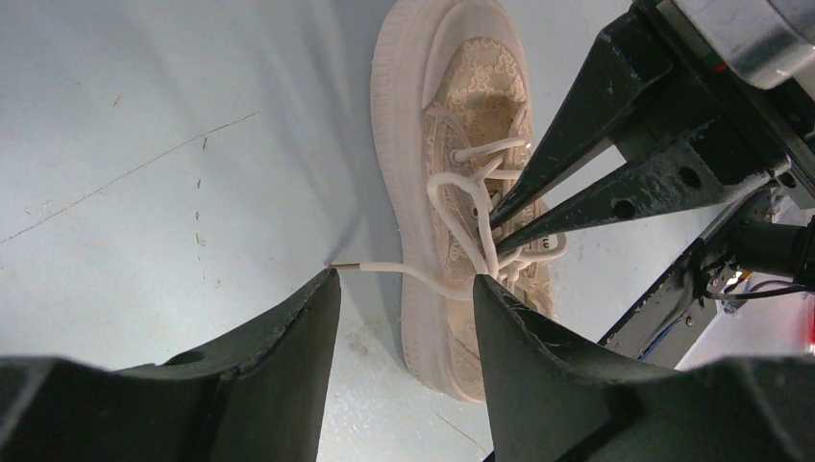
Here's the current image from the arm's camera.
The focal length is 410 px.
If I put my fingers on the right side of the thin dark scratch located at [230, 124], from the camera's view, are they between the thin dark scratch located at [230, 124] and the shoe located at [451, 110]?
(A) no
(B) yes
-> B
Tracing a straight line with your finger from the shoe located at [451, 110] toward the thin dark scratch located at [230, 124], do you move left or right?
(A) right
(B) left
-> B
